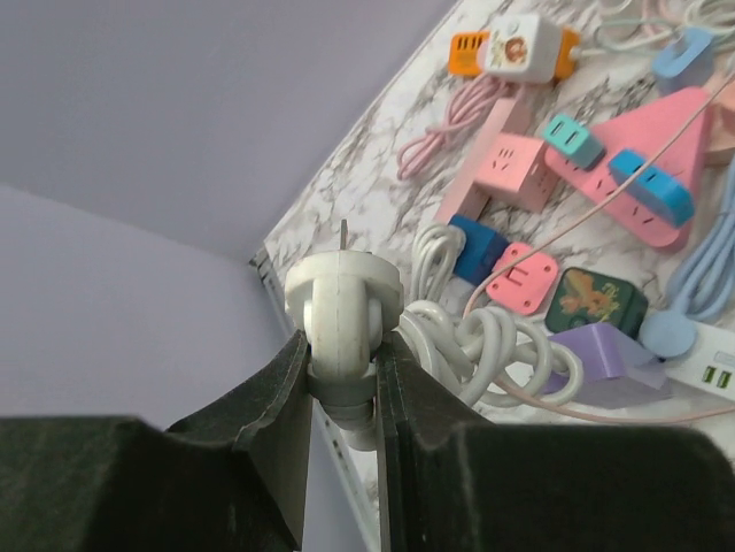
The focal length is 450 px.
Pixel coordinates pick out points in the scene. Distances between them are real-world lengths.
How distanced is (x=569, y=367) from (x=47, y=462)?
27.4 centimetres

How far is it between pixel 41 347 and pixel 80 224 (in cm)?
22.8

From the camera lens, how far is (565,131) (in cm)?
38.9

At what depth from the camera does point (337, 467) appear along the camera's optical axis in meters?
0.602

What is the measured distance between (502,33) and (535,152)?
0.444ft

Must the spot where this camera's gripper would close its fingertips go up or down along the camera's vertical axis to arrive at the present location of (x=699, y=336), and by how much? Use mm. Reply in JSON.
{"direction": "down", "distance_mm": 24}

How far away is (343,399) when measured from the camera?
0.403ft

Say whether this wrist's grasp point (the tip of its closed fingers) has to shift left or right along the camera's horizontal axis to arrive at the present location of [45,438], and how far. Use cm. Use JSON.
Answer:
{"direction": "left", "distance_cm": 1.8}

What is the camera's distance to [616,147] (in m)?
0.398

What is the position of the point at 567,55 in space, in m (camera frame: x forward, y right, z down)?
(0.489, 0.217, -0.248)

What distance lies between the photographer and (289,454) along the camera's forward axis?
9.3cm

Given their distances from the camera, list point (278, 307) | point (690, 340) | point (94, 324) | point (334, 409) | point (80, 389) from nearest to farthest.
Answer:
1. point (334, 409)
2. point (690, 340)
3. point (80, 389)
4. point (94, 324)
5. point (278, 307)

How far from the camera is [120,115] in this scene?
581 mm

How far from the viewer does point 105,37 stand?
517 mm

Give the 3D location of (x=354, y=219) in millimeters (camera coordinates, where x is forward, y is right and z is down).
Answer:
(682, -25, -94)

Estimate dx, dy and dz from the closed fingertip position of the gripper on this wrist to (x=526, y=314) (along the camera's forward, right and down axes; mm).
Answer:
(302, 163, 14)

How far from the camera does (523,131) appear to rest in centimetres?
51.3

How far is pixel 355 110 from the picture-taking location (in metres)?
0.730

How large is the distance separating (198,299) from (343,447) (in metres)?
0.309

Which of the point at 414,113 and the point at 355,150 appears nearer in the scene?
the point at 414,113

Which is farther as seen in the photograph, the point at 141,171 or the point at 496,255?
the point at 141,171

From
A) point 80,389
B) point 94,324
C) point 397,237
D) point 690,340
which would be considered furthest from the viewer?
point 397,237

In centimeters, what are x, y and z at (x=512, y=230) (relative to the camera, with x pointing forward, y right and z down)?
(50.6, 16.0, -5.7)

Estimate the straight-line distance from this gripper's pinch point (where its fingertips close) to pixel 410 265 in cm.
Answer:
44.5

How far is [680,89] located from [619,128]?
0.177ft

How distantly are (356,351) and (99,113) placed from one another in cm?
61.4
